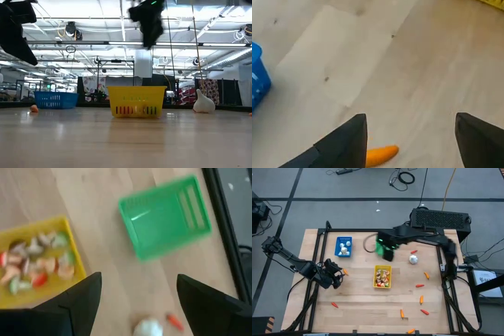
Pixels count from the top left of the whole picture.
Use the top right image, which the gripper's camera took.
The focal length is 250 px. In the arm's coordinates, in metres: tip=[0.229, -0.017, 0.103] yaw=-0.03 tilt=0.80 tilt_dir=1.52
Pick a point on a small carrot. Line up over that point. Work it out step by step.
Small carrot: at (379, 156)
Going straight down, the gripper lands at: (396, 164)
Error right in the image ~ -0.015 m
Error up in the image ~ 0.007 m
Image right, in the arm's axes = (cos(yaw), sin(yaw)) = (cos(-0.03), sin(-0.03)) = (1.000, -0.030)
Image up, in the arm's axes = (-sin(yaw), cos(yaw)) = (0.030, 1.000)
Move = error right * image right + error up * image up = -0.015 * (1.000, -0.030) + 0.007 * (0.030, 1.000) = (-0.015, 0.007) m
Target = tip + move = (0.229, -0.017) + (-0.015, 0.007) = (0.214, -0.010) m
Distance to move = sqrt((-0.015)**2 + 0.007**2) = 0.017 m
Already lined up (within 0.02 m)? 0.017 < 0.02, so yes
